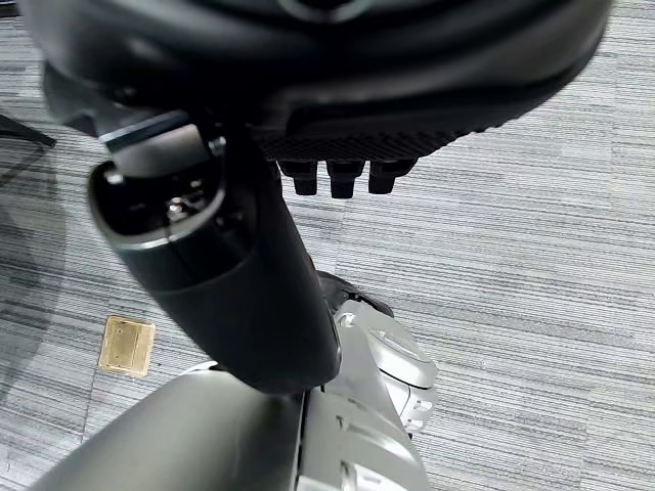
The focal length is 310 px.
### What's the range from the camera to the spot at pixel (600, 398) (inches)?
21.4 inches

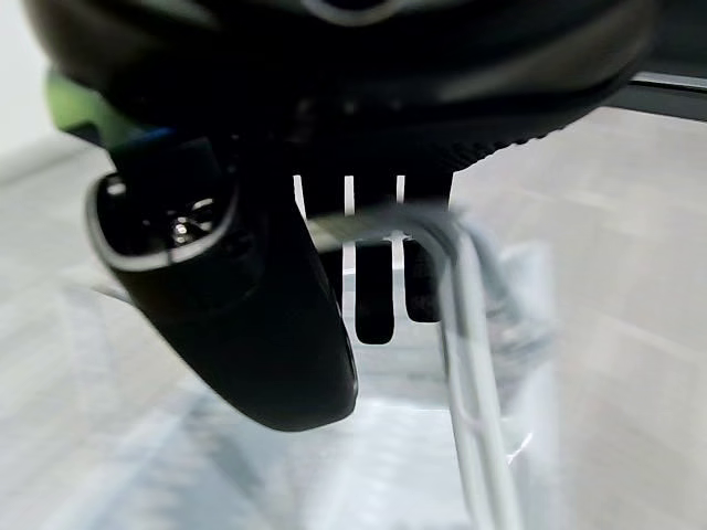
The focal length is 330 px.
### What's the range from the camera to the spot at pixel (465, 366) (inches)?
6.3 inches

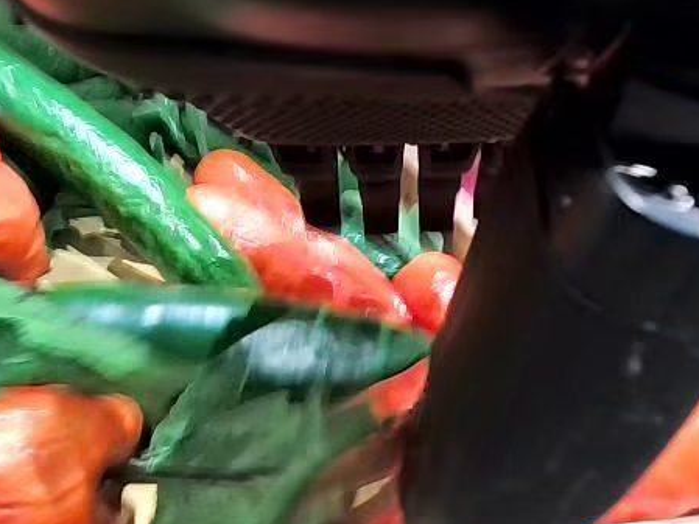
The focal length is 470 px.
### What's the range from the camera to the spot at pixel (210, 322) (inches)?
5.4 inches

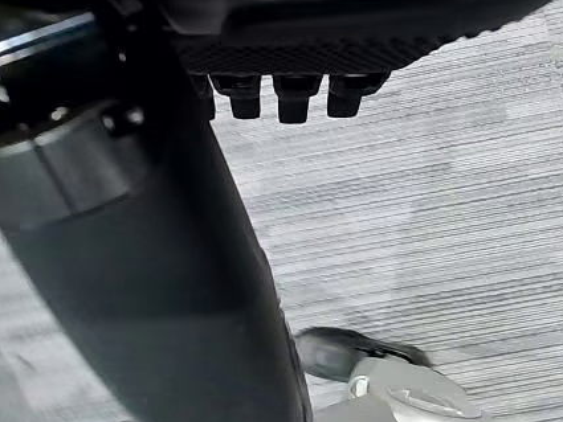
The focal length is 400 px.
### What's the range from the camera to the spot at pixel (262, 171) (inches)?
24.3 inches

